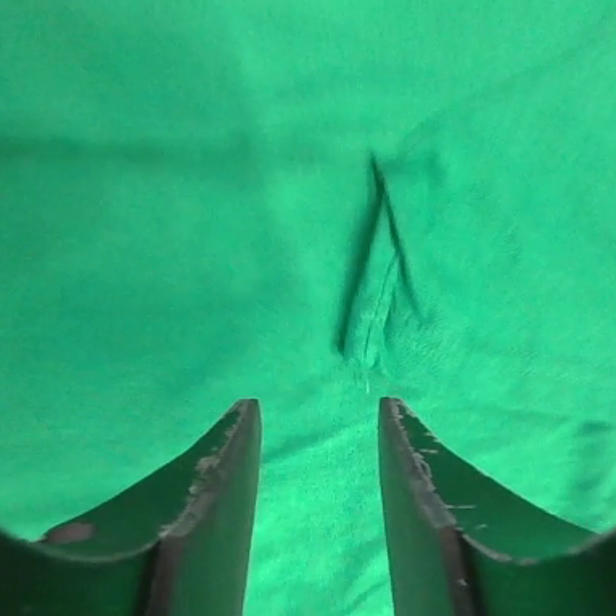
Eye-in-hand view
> Estimate depth: the green fabric at (x=509, y=188). (in cm)
22.1
> Check whether the end effector's approach axis comes within 3cm of the green fabric at (x=509, y=188). Return a boolean.
False
